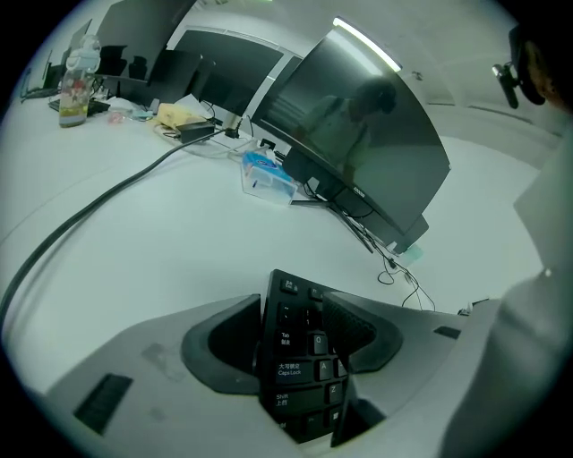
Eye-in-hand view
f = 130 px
- Of the two, point (373, 121) and point (315, 267), which one is farther back? Tell me briefly.
- Point (373, 121).
- Depth to point (320, 179), please. I need it in inches. Tell me briefly.
- Somewhere near 17 inches.
- Point (237, 183) or point (221, 125): which one is nearer the camera? Answer in a sentence.
- Point (237, 183) is closest.
- Would you say point (367, 206) is behind point (174, 308), depth-wise, from the camera's view? (Y/N)
- Y
- I need the actual distance from point (367, 206) to point (221, 125), not the on-screen one. I need it in inches. Answer in a sentence.
- My estimate is 34 inches.
